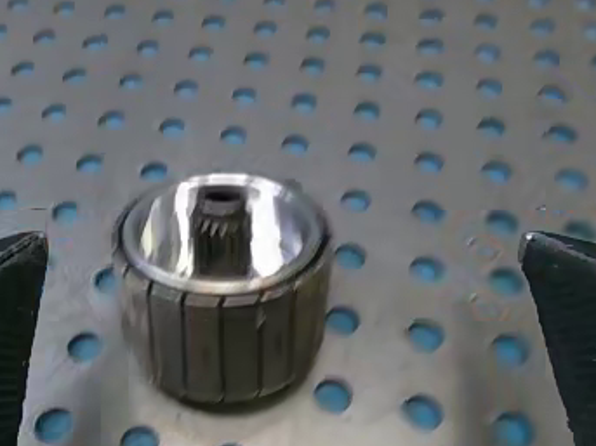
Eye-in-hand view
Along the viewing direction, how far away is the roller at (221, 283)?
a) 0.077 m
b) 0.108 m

b

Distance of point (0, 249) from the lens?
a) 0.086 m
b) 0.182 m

a

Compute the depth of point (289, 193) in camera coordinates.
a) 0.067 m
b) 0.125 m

b

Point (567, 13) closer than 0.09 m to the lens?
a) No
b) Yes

a

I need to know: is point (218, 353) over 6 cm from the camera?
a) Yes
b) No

a

